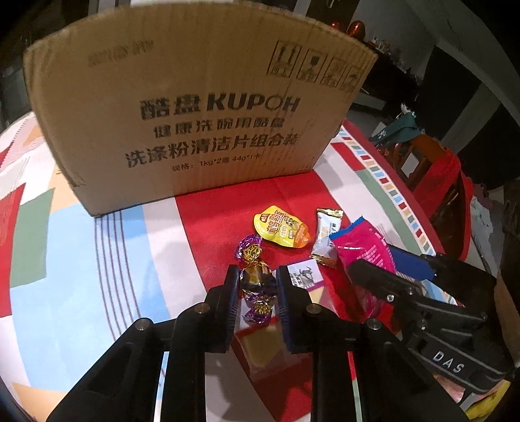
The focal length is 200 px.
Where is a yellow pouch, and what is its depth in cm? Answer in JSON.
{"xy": [277, 226], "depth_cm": 15.0}
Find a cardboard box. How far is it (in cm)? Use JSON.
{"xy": [158, 101], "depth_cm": 8.2}
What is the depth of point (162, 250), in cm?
13.7
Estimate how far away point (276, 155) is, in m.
0.165
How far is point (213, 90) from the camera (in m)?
0.090
